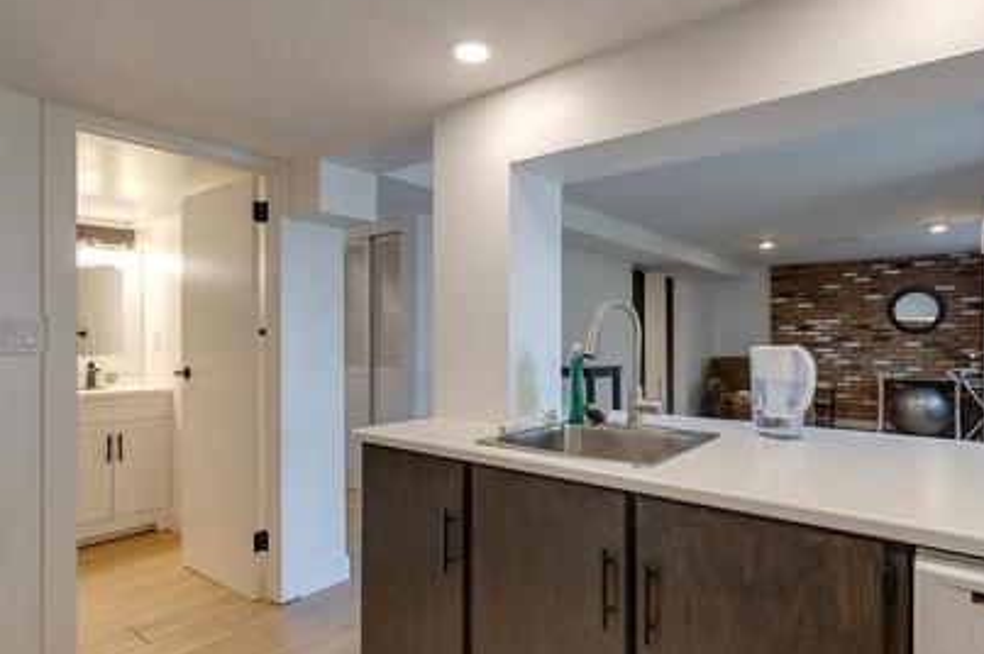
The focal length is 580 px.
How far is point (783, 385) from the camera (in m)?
1.62
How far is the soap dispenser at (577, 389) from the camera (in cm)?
193.8
